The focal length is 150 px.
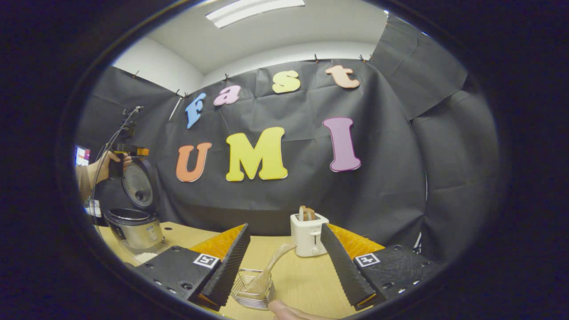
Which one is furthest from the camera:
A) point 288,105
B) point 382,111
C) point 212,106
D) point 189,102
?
point 189,102

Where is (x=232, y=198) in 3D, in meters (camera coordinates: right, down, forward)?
(-0.265, 0.158, 0.740)

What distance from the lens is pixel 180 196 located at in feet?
2.666

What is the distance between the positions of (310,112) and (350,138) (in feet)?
0.892

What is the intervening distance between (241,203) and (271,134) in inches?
17.46

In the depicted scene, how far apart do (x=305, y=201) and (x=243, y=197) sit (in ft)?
1.029

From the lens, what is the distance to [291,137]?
2.356 feet

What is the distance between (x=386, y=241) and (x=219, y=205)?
90.3 centimetres

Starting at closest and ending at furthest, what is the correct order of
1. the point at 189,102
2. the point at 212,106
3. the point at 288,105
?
the point at 288,105, the point at 212,106, the point at 189,102

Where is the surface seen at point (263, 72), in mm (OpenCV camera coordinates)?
(-148, -907, 899)

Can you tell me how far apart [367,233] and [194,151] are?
1215 mm

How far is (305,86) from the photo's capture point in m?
0.770

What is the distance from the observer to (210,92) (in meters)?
1.045

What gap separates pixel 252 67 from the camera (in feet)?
5.613

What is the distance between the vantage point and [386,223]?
1.722 ft

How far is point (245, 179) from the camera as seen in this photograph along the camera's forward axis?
75.2 cm

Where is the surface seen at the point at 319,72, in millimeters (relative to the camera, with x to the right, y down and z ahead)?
(257, -781, 761)

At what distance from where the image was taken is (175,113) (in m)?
1.076

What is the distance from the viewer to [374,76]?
61.8 centimetres

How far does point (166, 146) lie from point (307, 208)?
49.41 inches

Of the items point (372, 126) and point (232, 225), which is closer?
point (372, 126)

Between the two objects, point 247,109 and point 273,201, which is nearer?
point 273,201

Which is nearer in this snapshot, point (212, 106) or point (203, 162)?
point (203, 162)
